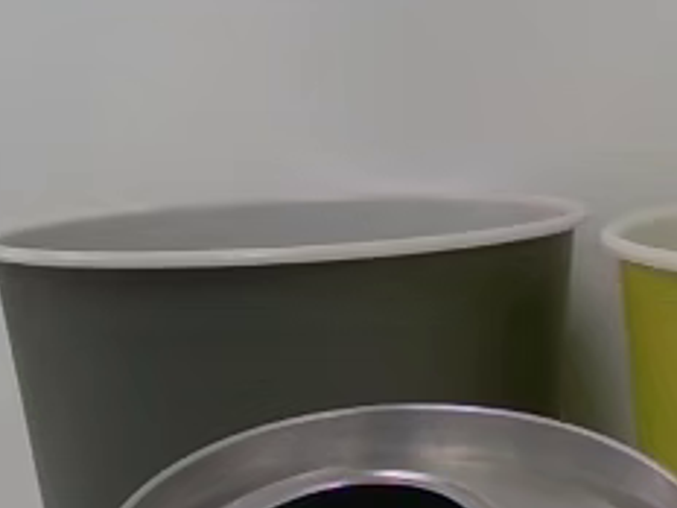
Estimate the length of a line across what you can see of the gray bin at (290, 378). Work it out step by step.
True size ≈ 17.4 cm
Opposite edges: (33, 448), (562, 339)
Size in the image = √((562 - 33)² + (448 - 339)²) = 540 px
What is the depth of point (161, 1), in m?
0.517
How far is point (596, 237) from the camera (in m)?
0.442
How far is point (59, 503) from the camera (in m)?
0.367
